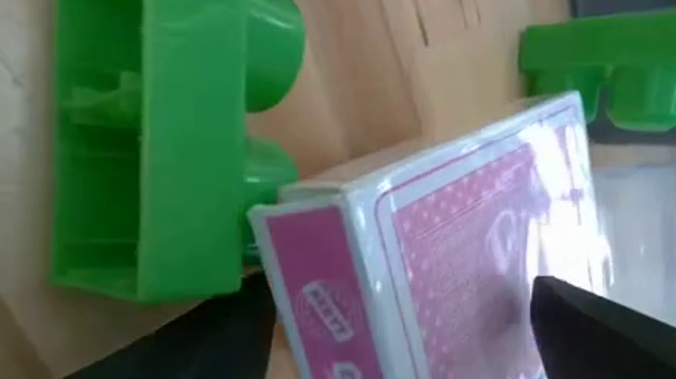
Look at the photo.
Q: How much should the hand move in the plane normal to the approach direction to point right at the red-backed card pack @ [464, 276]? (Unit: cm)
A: 1.0 right, then 1.0 up
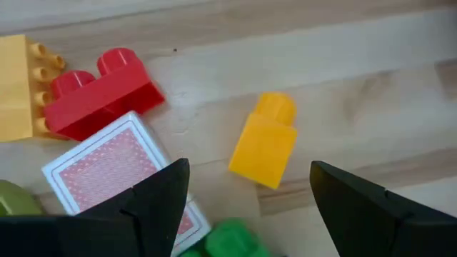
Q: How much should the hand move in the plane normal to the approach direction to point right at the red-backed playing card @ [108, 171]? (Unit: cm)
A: 8.4 left, then 1.8 down
